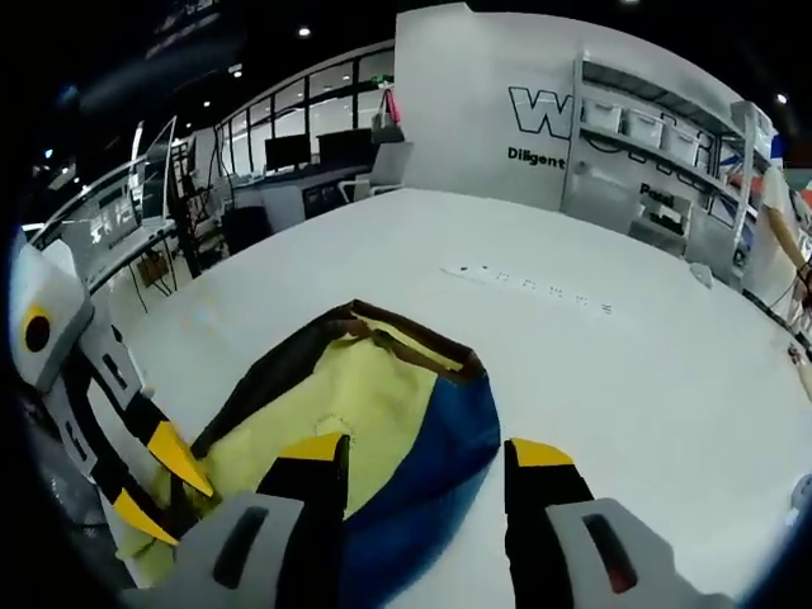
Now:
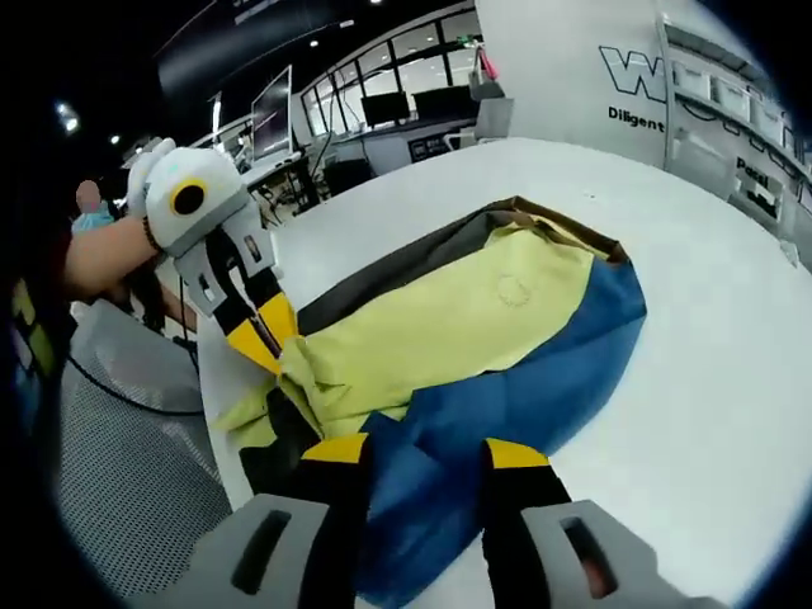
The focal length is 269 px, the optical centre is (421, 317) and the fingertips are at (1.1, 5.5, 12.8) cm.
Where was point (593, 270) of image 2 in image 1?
[433, 397]
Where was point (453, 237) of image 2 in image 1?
[284, 358]
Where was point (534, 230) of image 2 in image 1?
[376, 338]
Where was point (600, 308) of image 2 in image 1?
[438, 452]
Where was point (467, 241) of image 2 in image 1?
[299, 361]
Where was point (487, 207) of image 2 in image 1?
[322, 317]
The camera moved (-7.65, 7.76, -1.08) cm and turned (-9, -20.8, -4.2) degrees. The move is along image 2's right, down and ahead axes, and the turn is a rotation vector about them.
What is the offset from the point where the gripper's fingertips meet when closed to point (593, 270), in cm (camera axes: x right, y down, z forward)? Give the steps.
Same point in image 1: (433, 397)
Lens distortion: too large to triangulate
Depth by eye ~ 20.5 cm
Right of the camera ~ 15.5 cm
Down from the camera ~ -4.2 cm
From the fingertips = (right, down, depth) - fingertips = (15.5, -4.2, 20.5) - (1.1, 5.5, 12.8) = (14.4, -9.7, 7.7) cm
Between the fingers? no
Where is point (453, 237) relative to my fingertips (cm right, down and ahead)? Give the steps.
Same point in image 1: (284, 358)
Lens distortion: too large to triangulate
Depth by eye ~ 26.7 cm
Right of the camera ~ 3.3 cm
Down from the camera ~ -8.2 cm
From the fingertips = (right, down, depth) - fingertips = (3.3, -8.2, 26.7) - (1.1, 5.5, 12.8) = (2.2, -13.7, 13.9) cm
Between the fingers? no
